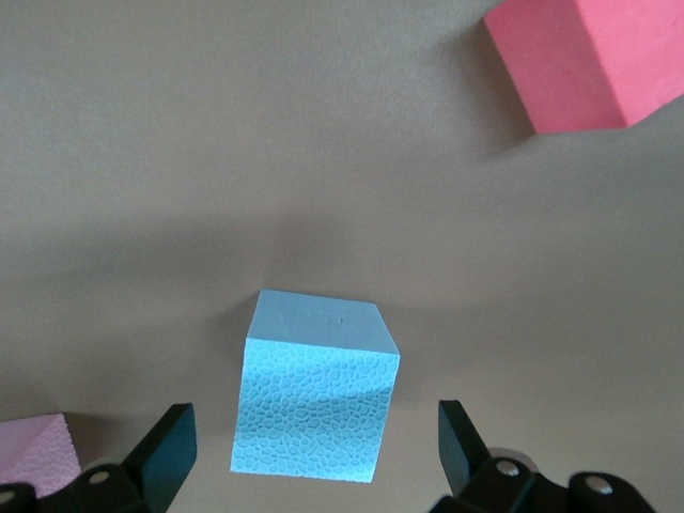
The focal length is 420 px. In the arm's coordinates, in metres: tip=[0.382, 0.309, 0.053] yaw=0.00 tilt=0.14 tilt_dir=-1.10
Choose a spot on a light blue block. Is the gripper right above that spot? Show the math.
Light blue block: at (315, 400)
Going straight down, the gripper lands at: (317, 408)
Offset right in the picture: about 0.000 m
Offset up in the picture: about 0.006 m
Picture right, in the arm's axes = (cos(yaw), sin(yaw)) = (cos(0.00), sin(0.00)) = (1.000, 0.000)
Picture up, in the arm's axes = (-sin(yaw), cos(yaw)) = (0.000, 1.000)
Move = offset right * picture right + offset up * picture up = 0.000 * (1.000, 0.000) + 0.006 * (0.000, 1.000) = (0.000, 0.006) m
Goal = tip + move = (0.382, 0.309) + (0.000, 0.006) = (0.382, 0.315) m
Length of the move = sqrt(0.000^2 + 0.006^2) = 0.006 m
Lined up (within 0.02 m)? 0.006 < 0.02, so yes
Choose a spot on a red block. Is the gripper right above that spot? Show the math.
Red block: at (588, 60)
Going straight down, the gripper lands at: (317, 408)
Offset right in the picture: about 0.099 m
Offset up in the picture: about 0.130 m
Picture right, in the arm's axes = (cos(yaw), sin(yaw)) = (cos(0.00), sin(0.00)) = (1.000, 0.000)
Picture up, in the arm's axes = (-sin(yaw), cos(yaw)) = (0.000, 1.000)
Move = offset right * picture right + offset up * picture up = 0.099 * (1.000, 0.000) + 0.130 * (0.000, 1.000) = (0.099, 0.130) m
Goal = tip + move = (0.382, 0.309) + (0.099, 0.130) = (0.481, 0.439) m
Length of the move = sqrt(0.099^2 + 0.130^2) = 0.163 m
Lined up (within 0.02 m)? 0.163 >= 0.02, so no
